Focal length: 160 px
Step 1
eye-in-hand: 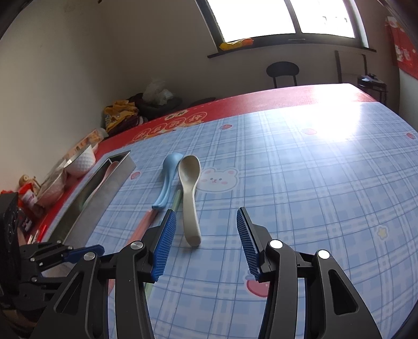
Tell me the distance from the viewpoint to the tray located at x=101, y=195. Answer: About 25.4 cm
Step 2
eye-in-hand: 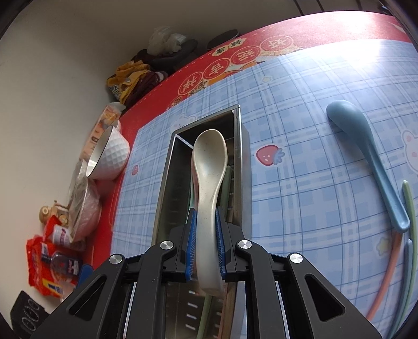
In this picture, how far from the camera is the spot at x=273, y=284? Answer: About 4.9 cm
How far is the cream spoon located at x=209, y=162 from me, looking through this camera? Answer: About 14.7 cm
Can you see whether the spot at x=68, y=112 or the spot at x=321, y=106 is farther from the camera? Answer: The spot at x=68, y=112
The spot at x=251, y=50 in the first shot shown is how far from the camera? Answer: About 94.1 cm
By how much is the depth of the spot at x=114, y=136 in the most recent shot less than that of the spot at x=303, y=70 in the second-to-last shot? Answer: 60.7 cm
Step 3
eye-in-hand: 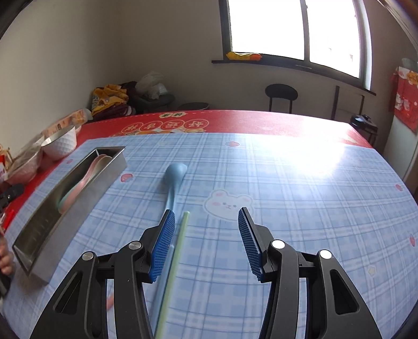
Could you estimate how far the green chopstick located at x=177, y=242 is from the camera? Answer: About 16.4 cm
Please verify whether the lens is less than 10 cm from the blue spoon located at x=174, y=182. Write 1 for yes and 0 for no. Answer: 0
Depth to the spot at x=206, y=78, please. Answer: About 111.1 cm
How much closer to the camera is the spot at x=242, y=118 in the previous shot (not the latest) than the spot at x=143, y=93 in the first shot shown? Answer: 97.7 cm
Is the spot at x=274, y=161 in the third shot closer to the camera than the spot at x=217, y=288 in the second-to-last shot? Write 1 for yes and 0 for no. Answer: 0
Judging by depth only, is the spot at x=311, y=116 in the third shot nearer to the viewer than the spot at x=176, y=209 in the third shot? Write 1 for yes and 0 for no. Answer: 0
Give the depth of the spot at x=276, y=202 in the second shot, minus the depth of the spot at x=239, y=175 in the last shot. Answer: -12.3 cm
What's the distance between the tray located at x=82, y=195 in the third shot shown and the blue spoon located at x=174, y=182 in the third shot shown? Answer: About 14.2 cm
